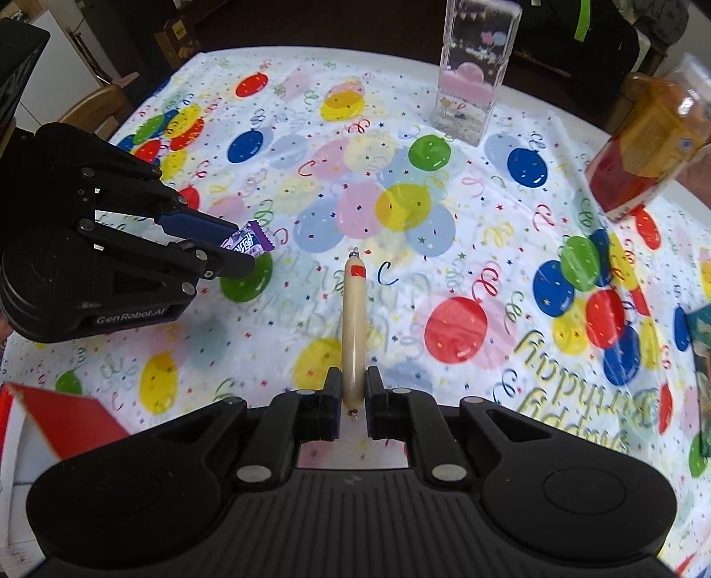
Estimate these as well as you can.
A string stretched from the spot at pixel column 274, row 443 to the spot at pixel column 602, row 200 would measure 33 cm.
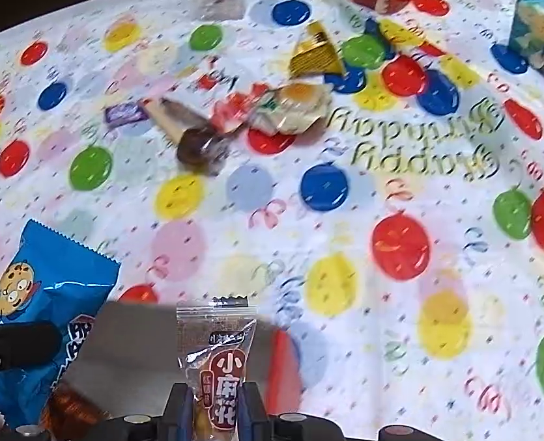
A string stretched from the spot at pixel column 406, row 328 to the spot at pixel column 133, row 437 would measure 26 cm.
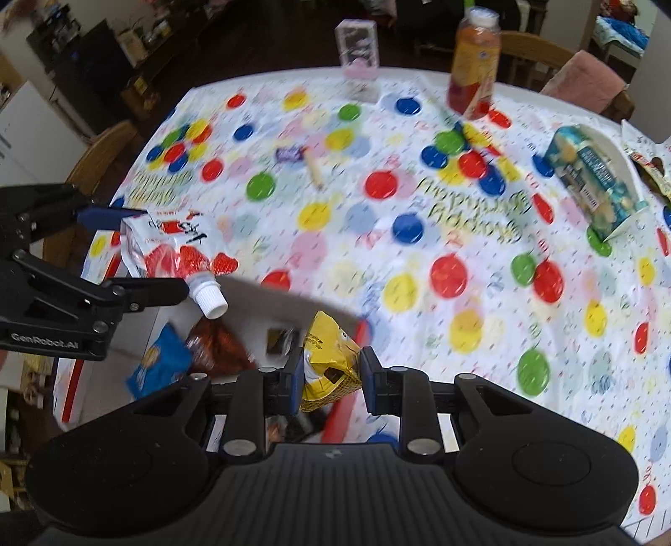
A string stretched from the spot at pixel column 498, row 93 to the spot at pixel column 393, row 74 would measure 20 cm.
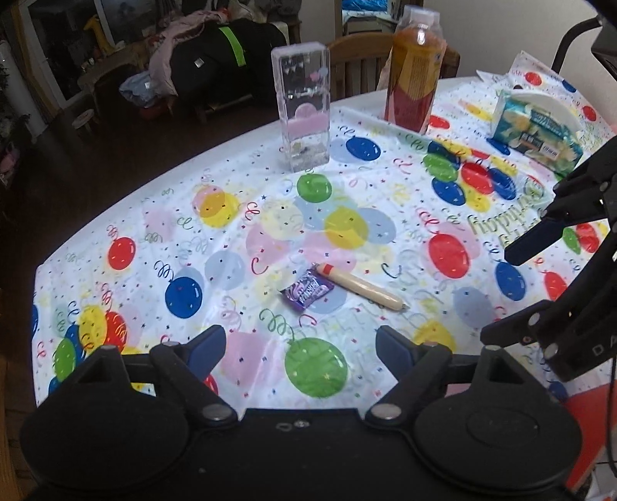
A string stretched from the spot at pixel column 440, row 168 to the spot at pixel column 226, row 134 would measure 153 cm.
